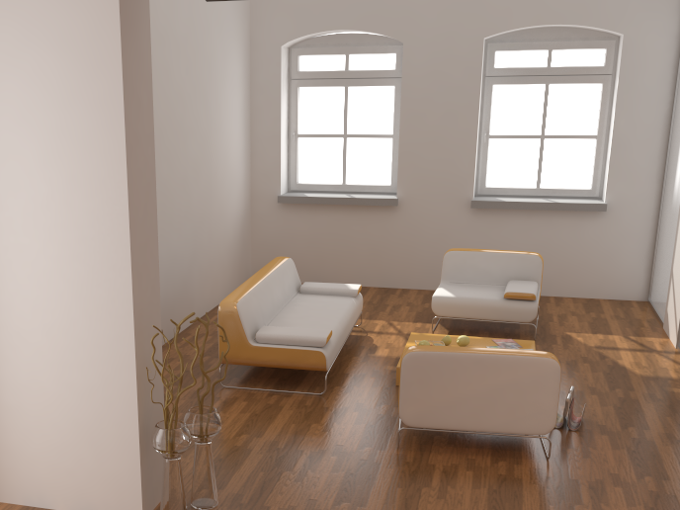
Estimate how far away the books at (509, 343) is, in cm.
710.7
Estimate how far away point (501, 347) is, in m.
6.955
